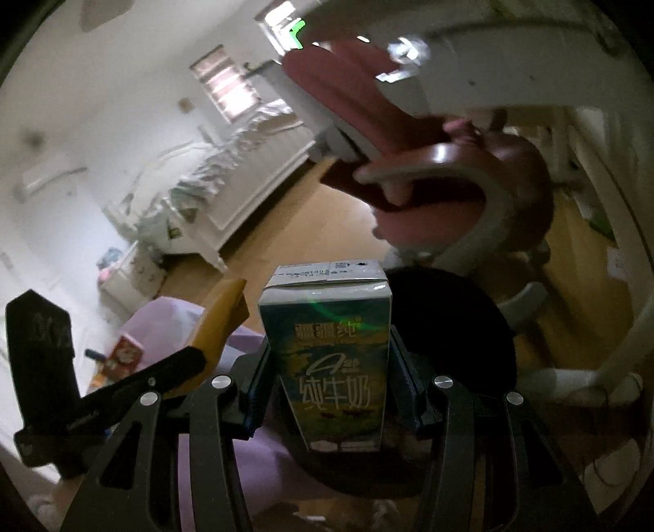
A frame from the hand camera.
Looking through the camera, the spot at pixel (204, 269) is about 1.97 meters away.
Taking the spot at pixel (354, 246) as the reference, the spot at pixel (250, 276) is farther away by 0.28 meters.
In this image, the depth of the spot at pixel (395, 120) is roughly 0.36 meters.
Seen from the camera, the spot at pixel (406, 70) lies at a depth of 0.20 meters.
